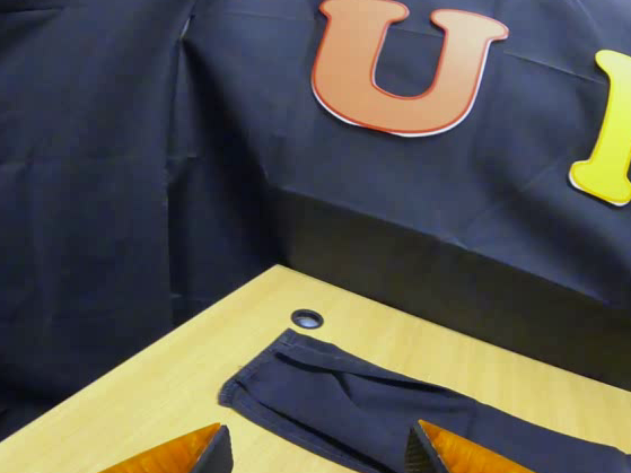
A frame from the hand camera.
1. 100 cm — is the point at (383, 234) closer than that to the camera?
Yes
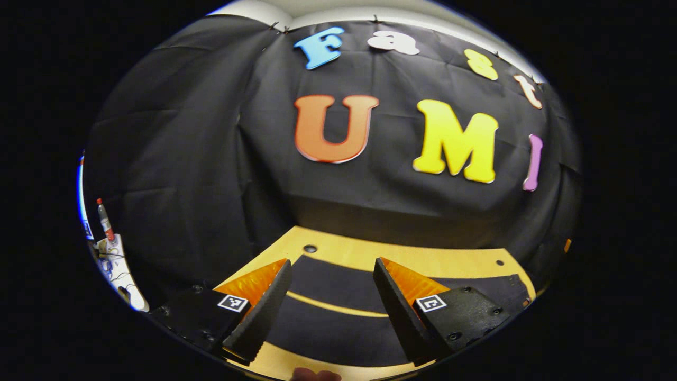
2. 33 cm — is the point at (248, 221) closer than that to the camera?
No
